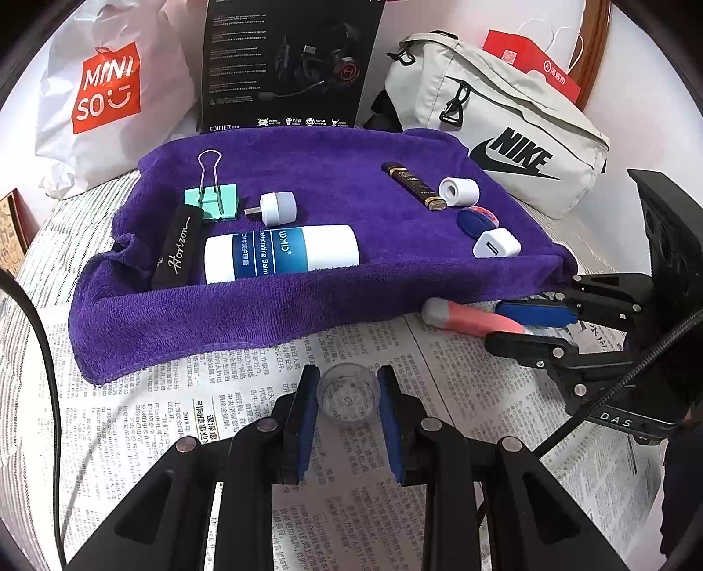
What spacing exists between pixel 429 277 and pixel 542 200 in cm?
33.5

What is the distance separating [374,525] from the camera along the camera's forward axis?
8.8cm

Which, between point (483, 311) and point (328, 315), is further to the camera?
point (483, 311)

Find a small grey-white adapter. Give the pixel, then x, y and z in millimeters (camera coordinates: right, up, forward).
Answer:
[273,209], at (-48, 63, 164)

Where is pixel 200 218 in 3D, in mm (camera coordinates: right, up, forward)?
(-100, 59, 157)

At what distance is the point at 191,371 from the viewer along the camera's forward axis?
0.117m

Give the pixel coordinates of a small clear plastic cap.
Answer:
(348, 394)

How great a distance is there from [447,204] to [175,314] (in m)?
0.246

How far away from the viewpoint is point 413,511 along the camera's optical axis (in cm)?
9.4

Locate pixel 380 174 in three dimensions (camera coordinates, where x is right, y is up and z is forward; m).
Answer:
(0.033, 0.133, 0.251)

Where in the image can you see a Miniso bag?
[110,92]

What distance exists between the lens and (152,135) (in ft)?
0.649

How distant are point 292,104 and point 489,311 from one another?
0.328 metres

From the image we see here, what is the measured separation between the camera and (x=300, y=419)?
0.270 ft

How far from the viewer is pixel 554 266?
0.568 ft

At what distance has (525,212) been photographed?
0.213 metres

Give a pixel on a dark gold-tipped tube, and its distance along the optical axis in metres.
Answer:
[411, 184], 0.236 metres

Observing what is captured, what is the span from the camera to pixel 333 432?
0.375 ft

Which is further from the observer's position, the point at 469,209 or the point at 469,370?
the point at 469,209

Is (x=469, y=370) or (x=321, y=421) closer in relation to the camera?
(x=321, y=421)

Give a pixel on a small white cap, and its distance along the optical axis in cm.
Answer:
(459, 191), 22.1 cm

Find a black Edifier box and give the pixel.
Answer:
(289,66)

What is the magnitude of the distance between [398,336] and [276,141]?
21.9 centimetres
